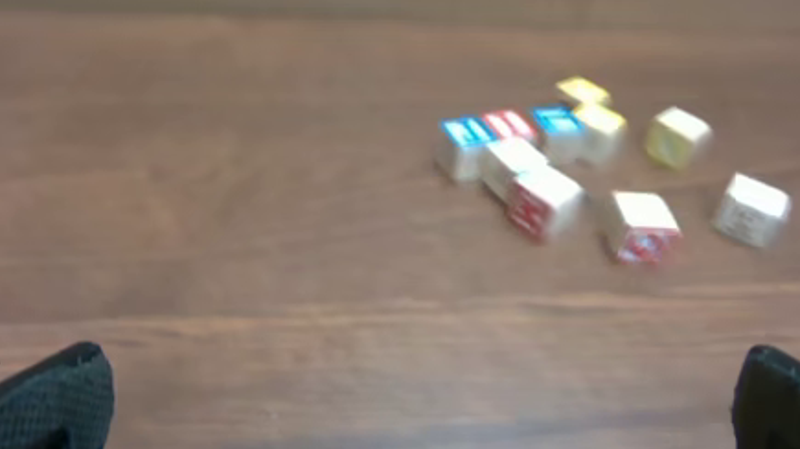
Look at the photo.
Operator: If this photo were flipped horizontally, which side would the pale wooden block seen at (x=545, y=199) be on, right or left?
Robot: Left.
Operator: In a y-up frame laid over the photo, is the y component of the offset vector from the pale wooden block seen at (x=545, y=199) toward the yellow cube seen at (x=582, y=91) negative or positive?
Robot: Positive.
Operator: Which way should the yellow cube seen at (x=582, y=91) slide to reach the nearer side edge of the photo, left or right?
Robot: Right.
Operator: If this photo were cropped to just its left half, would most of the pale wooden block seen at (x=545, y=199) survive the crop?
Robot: No.
